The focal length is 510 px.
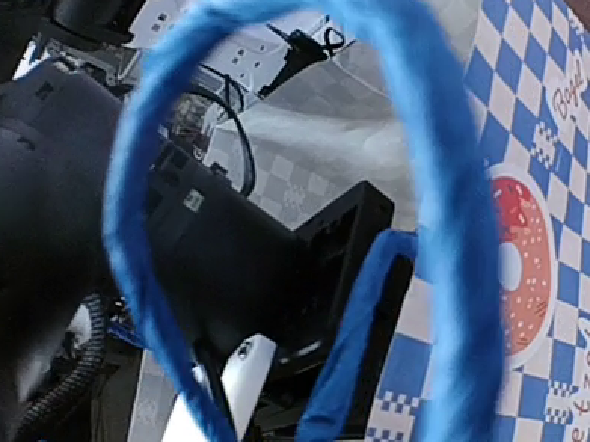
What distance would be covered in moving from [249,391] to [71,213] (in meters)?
0.074

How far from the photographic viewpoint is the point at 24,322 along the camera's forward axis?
0.074 meters

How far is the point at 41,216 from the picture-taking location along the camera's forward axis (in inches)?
3.50

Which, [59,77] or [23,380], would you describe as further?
[59,77]

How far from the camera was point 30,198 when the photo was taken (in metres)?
0.088

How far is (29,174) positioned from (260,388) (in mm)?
88

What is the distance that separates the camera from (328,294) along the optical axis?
14.6cm

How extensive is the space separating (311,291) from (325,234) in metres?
0.022

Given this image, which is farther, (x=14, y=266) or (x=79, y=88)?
(x=79, y=88)

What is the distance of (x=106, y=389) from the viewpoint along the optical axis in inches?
39.73

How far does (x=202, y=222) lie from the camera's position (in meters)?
0.146

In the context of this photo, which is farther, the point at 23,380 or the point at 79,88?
the point at 79,88

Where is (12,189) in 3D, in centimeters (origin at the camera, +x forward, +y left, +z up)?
(8.6, 5.3, 0.5)

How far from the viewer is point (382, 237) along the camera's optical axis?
15.2cm

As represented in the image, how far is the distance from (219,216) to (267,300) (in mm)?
29

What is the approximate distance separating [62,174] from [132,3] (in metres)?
0.315

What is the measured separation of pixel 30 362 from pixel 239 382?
77 mm

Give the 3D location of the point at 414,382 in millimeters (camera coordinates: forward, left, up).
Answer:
(99, -23, -33)

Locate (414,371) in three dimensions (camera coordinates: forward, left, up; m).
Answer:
(0.099, -0.024, -0.031)

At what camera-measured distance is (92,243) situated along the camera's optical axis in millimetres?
106

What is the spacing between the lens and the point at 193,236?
0.144 meters
